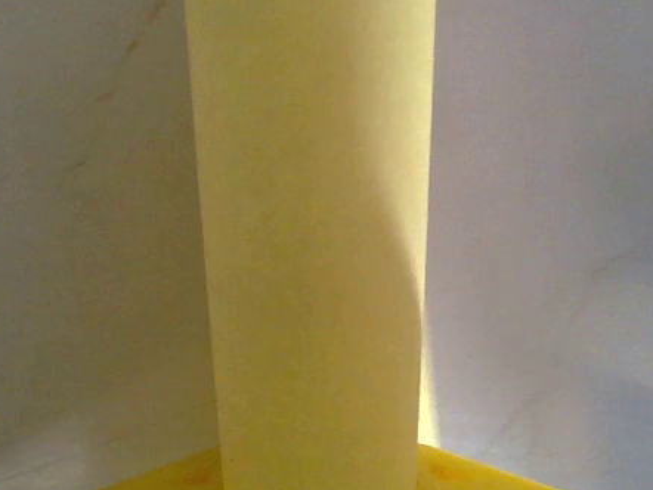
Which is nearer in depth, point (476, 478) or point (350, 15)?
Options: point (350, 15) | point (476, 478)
point (350, 15)
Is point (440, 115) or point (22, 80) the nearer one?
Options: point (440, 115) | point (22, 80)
point (22, 80)
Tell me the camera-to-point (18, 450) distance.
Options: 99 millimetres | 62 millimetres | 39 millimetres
99 millimetres
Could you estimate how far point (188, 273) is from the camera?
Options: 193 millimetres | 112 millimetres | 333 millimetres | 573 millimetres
112 millimetres
